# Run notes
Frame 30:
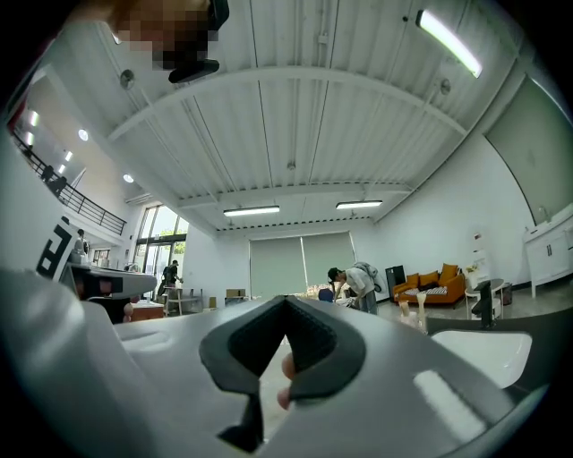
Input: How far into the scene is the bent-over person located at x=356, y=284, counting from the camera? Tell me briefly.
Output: About 1.85 m.
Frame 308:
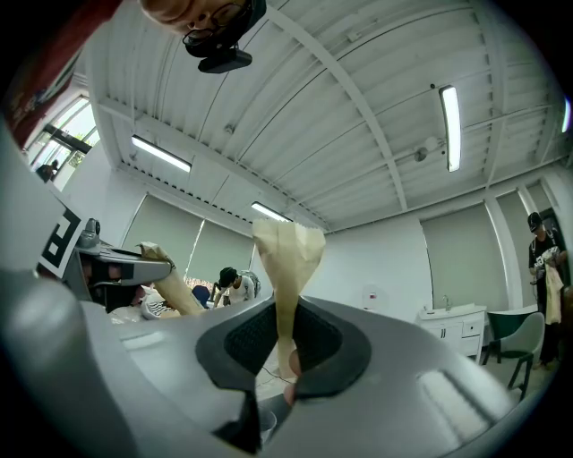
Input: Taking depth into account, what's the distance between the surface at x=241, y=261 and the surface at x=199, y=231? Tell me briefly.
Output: Estimated: 1.50 m.
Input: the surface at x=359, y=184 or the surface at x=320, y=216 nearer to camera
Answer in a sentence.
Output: The surface at x=359, y=184 is closer to the camera.
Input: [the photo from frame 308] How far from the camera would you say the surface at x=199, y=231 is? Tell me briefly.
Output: Depth: 3.31 m.
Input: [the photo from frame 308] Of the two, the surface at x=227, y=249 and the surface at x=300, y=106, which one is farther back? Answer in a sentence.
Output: It's the surface at x=227, y=249.
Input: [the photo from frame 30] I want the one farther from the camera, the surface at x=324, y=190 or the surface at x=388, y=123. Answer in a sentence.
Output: That would be the surface at x=324, y=190.
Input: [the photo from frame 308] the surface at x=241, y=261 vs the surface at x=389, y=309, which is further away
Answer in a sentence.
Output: I'd go with the surface at x=241, y=261.
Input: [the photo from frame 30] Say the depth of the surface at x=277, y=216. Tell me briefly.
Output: Estimated at 3.75 m.
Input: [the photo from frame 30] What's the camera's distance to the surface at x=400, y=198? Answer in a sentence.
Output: The surface at x=400, y=198 sits about 2.96 m away.
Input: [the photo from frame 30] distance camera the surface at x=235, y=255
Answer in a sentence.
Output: I'd estimate 4.09 m.
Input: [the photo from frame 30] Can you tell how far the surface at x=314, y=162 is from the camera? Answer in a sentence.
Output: The surface at x=314, y=162 sits about 2.03 m away.
